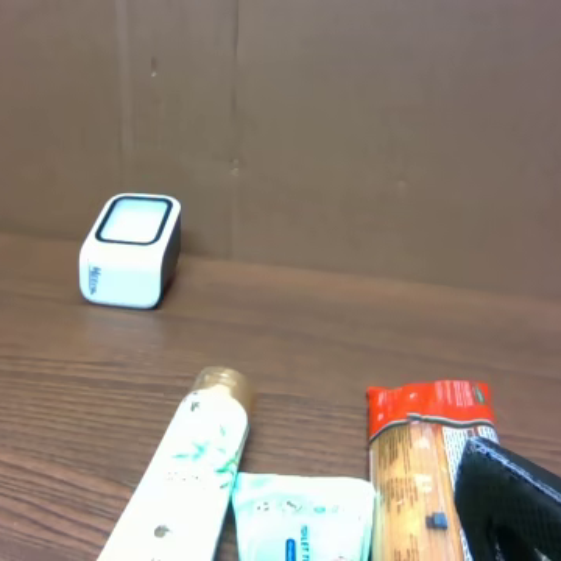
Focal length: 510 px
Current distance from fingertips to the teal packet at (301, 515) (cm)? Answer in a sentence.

Distance from the claw tips to the teal packet at (301, 515) is estimated at 20.4 cm.

